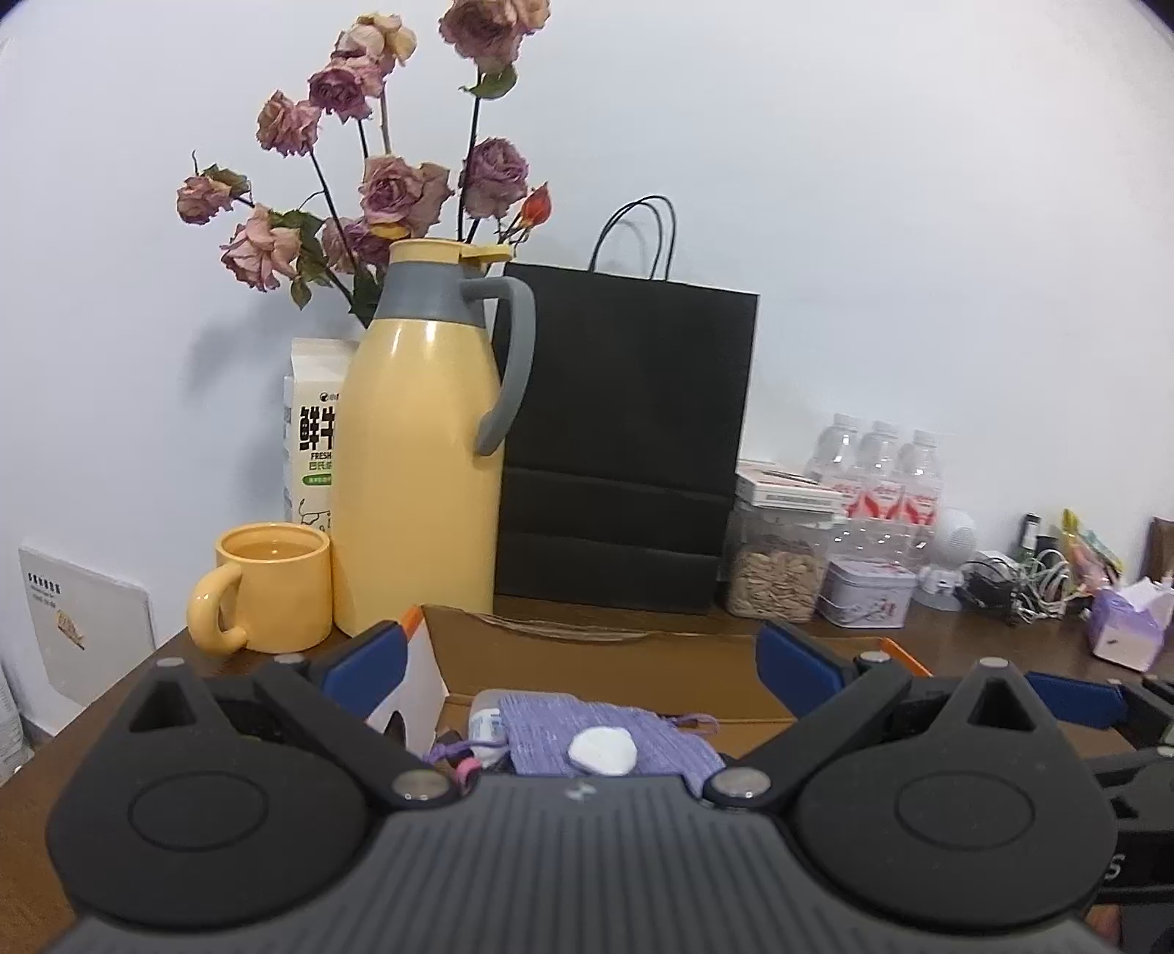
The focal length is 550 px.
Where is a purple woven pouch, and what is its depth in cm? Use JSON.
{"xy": [540, 723], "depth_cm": 23.1}
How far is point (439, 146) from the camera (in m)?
0.556
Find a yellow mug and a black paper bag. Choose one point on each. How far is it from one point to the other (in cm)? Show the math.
Yellow mug: pixel (266, 588), depth ≈ 34.5 cm
Black paper bag: pixel (621, 445), depth ≈ 52.8 cm
Offset in the image plane ≈ 28.9 cm
Depth offset = 52.8 − 34.5 = 18.3 cm
Distance = √(offset in the image plane² + depth offset²) = √(28.9² + 18.3²) = 34.2 cm
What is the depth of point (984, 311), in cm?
60.8
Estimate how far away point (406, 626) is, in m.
0.298
